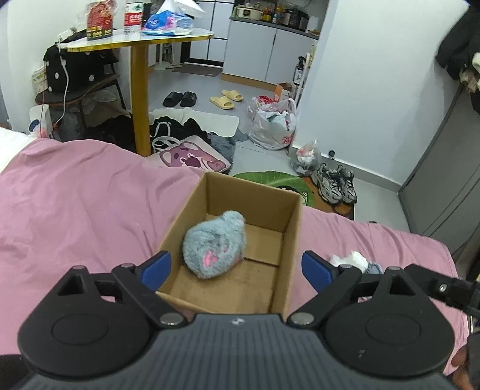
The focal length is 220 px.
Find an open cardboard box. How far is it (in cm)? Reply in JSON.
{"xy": [292, 236], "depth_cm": 28.8}
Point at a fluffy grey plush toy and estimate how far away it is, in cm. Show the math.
Position in the image: (214, 244)
Endpoints: (183, 260), (245, 233)
Size in pixels = √((245 - 183)² + (260 - 233)²) = 68 px
True size ≈ 9.1 cm
Distance from the camera = focal length × true size / size in pixels = 220 × 9.1 / 68 = 29.4 cm
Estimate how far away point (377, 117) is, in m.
1.05
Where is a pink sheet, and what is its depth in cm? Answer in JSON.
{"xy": [75, 204], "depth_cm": 34.8}
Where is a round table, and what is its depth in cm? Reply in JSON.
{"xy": [141, 39], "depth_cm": 43.7}
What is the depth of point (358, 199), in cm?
122.0
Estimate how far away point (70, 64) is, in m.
0.70
